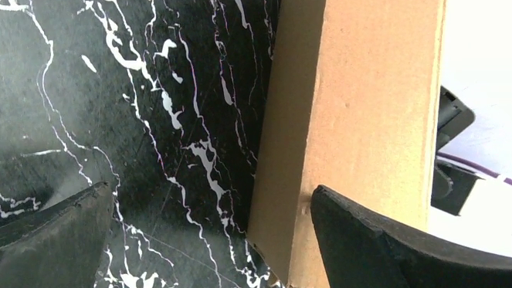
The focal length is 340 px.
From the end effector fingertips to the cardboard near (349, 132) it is 8.2 cm.
